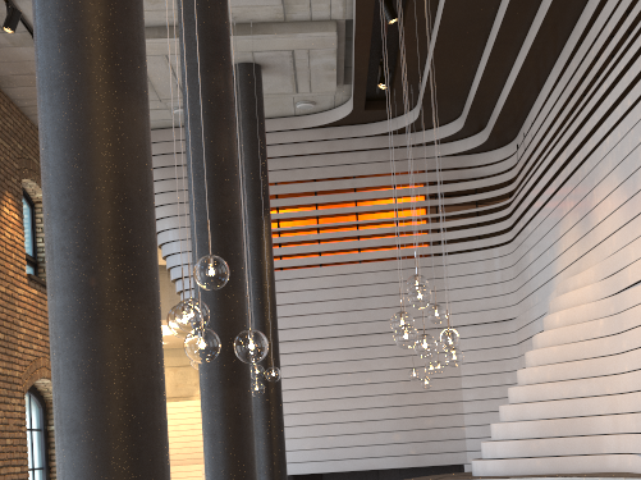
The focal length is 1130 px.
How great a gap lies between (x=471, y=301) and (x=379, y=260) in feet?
5.15

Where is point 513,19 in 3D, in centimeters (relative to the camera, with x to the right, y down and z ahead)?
(201, -227, 1190)

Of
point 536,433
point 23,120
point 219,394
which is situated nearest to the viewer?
point 219,394

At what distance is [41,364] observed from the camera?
626 inches

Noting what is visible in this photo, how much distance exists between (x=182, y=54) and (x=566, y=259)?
5.19 metres

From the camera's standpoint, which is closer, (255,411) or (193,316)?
(193,316)

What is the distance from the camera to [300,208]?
17.2m

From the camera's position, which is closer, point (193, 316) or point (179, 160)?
point (193, 316)

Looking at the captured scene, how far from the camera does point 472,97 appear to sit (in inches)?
574

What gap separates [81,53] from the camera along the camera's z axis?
13.0 feet

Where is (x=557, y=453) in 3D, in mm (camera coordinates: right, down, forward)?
(2248, 2024, 10454)

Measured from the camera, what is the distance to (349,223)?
16696 millimetres

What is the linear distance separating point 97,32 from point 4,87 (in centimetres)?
1169

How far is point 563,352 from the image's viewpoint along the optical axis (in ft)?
35.4

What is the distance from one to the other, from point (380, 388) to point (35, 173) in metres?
5.75

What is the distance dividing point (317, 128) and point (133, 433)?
13.3m

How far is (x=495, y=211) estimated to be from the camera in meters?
16.4

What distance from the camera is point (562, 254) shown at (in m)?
12.2

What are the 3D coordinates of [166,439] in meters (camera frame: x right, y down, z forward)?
(-0.53, 0.69, 3.89)

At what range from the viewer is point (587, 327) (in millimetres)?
10481

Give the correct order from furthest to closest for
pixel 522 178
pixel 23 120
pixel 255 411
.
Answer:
pixel 23 120 > pixel 522 178 > pixel 255 411

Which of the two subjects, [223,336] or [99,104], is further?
[223,336]

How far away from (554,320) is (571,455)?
1.54 metres
